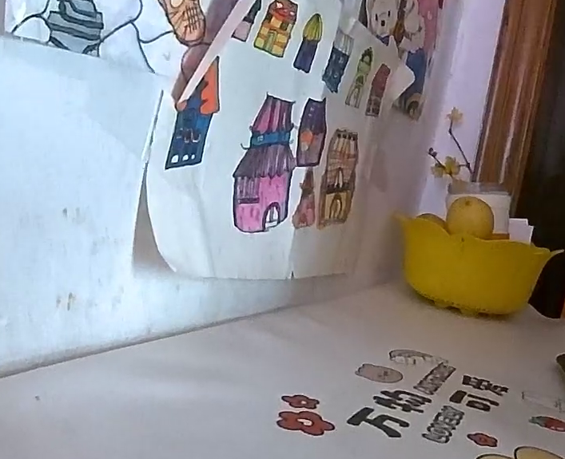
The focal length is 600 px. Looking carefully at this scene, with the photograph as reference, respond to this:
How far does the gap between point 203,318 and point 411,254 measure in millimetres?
347

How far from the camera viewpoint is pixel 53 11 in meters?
0.277

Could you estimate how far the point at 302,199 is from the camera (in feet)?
1.742

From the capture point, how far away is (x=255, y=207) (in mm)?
473

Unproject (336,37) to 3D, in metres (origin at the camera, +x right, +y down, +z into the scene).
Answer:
(0.043, -0.180, 0.530)

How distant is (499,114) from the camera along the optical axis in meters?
0.815

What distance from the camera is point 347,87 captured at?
22.60 inches

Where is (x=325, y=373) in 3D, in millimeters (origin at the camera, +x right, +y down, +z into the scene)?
(28, 96, 388)

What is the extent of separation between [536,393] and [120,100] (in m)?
0.365

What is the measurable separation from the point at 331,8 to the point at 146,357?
32.8cm

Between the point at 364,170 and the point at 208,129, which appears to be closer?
the point at 208,129

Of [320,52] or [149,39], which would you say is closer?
[149,39]

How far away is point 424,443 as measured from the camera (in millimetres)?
293

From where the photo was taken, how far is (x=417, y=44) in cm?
71.9

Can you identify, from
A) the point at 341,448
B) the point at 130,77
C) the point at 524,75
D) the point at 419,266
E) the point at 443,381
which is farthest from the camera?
the point at 524,75

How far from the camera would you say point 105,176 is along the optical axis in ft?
1.112

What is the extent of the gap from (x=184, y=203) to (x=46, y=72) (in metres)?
0.140

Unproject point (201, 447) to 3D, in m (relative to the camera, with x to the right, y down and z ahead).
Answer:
(-0.038, 0.095, 0.252)

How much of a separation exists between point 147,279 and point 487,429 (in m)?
0.237

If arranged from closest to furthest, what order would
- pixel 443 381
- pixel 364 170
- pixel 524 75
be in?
pixel 443 381
pixel 364 170
pixel 524 75

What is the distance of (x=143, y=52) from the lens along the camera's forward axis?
34.1cm

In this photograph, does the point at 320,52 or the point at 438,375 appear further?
the point at 320,52

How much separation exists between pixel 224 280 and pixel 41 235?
187 mm
